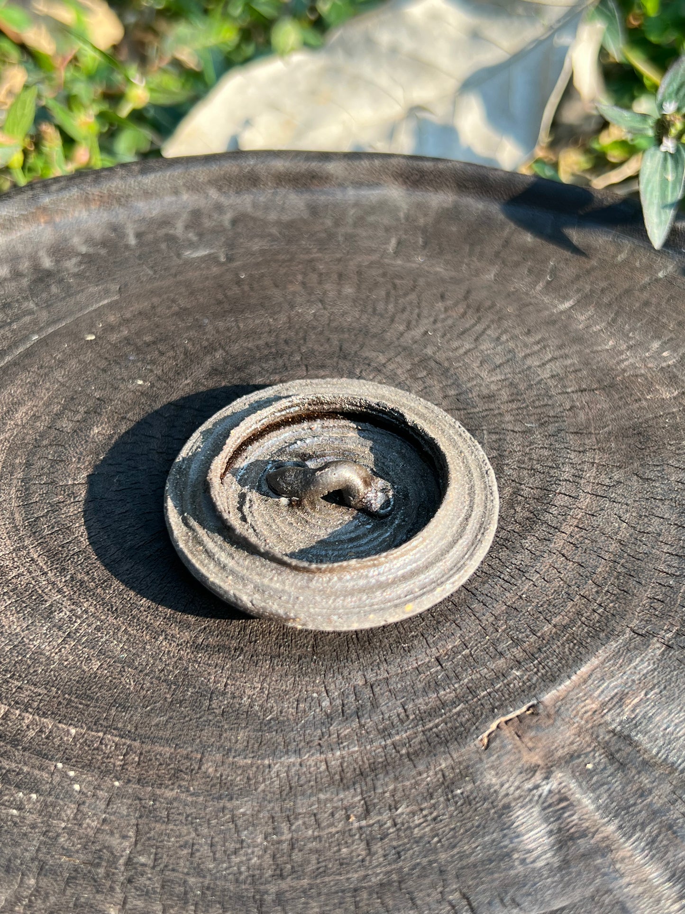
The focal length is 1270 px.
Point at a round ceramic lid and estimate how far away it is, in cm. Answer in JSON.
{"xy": [333, 504], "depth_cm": 27.4}
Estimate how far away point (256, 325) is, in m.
0.319
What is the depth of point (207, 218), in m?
0.352
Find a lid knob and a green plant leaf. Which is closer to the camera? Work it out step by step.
Lid knob: at (335, 481), depth ≈ 26.3 cm
Green plant leaf: at (627, 120), depth ≈ 34.3 cm
Comparison: 26.3 < 34.3
Closer: lid knob
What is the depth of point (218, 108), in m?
0.442
